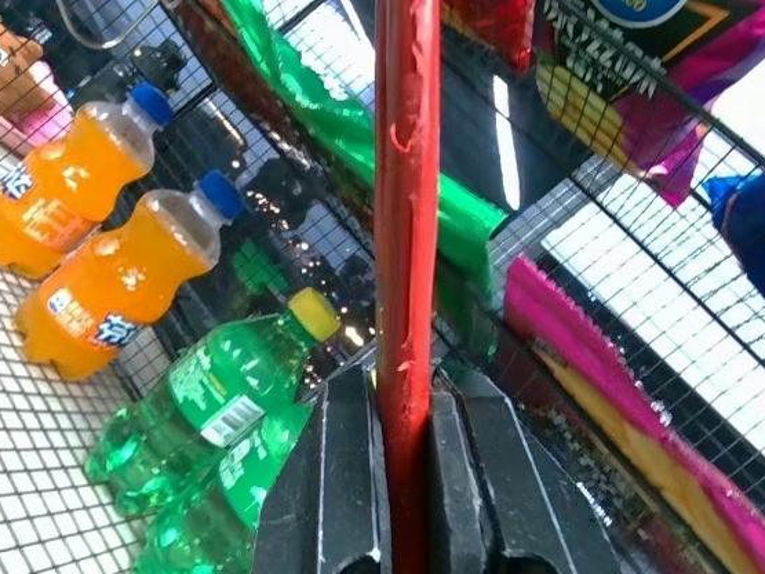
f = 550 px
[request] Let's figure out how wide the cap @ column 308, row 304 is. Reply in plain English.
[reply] That'd be about 1.9 centimetres.
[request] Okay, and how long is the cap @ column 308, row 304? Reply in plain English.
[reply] 3.0 centimetres.
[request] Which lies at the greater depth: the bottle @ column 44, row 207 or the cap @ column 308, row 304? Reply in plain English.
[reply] The bottle.
